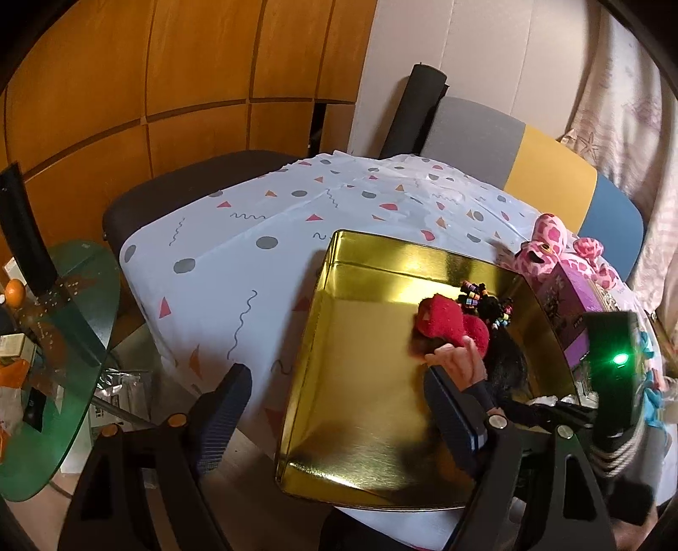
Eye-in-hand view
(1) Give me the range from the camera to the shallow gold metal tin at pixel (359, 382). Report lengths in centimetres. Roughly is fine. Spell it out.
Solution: twenty-two centimetres
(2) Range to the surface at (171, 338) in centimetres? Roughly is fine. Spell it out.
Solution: twenty-four centimetres
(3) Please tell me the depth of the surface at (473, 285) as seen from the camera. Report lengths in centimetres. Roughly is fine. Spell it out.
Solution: thirty centimetres
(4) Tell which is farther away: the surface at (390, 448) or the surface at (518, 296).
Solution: the surface at (518, 296)
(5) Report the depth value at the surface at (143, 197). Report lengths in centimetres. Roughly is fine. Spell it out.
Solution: forty-three centimetres
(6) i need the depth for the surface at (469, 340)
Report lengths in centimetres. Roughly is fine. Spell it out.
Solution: twenty-one centimetres
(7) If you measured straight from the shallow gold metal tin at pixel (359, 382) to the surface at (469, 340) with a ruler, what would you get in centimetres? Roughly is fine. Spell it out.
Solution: eleven centimetres
